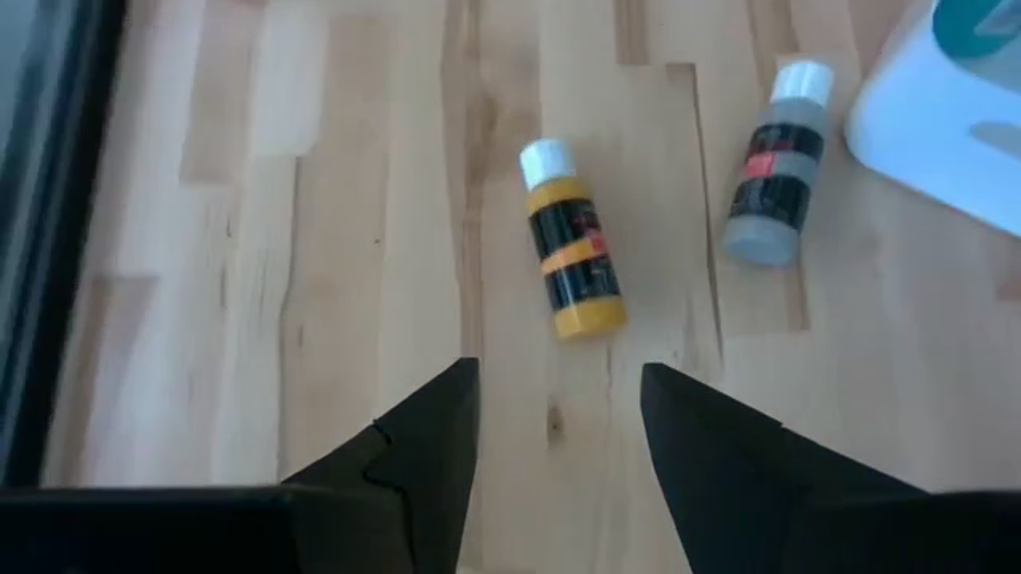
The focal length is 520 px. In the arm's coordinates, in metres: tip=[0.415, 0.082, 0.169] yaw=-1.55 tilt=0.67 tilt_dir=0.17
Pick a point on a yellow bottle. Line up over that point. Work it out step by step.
Yellow bottle: at (570, 239)
Spot straight below the gripper: (576, 426)
Offset right in the image: about 0.002 m
Offset up in the image: about 0.082 m
Image right, in the arm's axes = (cos(yaw), sin(yaw)) = (cos(-1.55), sin(-1.55)) = (0.021, -1.000)
Image up, in the arm's axes = (-sin(yaw), cos(yaw)) = (1.000, 0.021)
Move = offset right * image right + offset up * image up = 0.002 * (0.021, -1.000) + 0.082 * (1.000, 0.021) = (0.082, 0.000) m
Target = tip + move = (0.415, 0.082) + (0.082, 0.000) = (0.497, 0.082) m
Distance to move = sqrt(0.082^2 + 0.000^2) = 0.082 m
Lined up before moving (within 0.02 m)? 0.082 >= 0.02, so no
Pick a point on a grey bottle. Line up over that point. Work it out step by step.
Grey bottle: at (777, 160)
Spot straight below the gripper: (576, 426)
Offset right in the image: about 0.099 m
Offset up in the image: about 0.117 m
Image right, in the arm's axes = (cos(yaw), sin(yaw)) = (cos(-1.55), sin(-1.55)) = (0.021, -1.000)
Image up, in the arm's axes = (-sin(yaw), cos(yaw)) = (1.000, 0.021)
Move = offset right * image right + offset up * image up = 0.099 * (0.021, -1.000) + 0.117 * (1.000, 0.021) = (0.119, -0.097) m
Target = tip + move = (0.415, 0.082) + (0.119, -0.097) = (0.534, -0.015) m
Distance to move = sqrt(0.119^2 + (-0.097)^2) = 0.154 m
Lined up before moving (within 0.02 m)? 0.154 >= 0.02, so no
